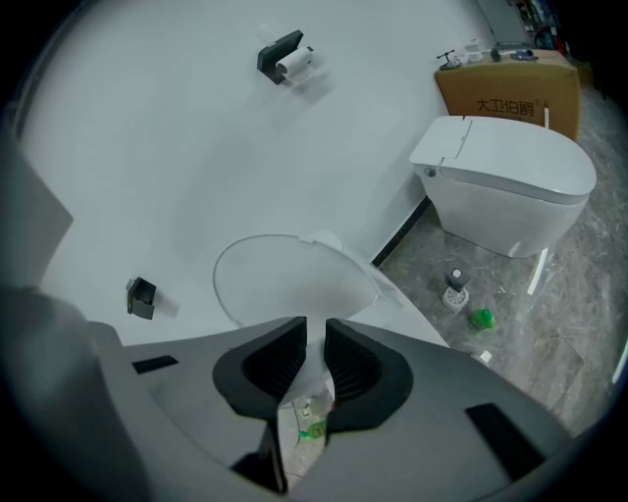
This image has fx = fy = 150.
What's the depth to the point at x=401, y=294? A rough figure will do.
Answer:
0.40 m from the camera.
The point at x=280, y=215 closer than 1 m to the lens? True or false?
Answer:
True
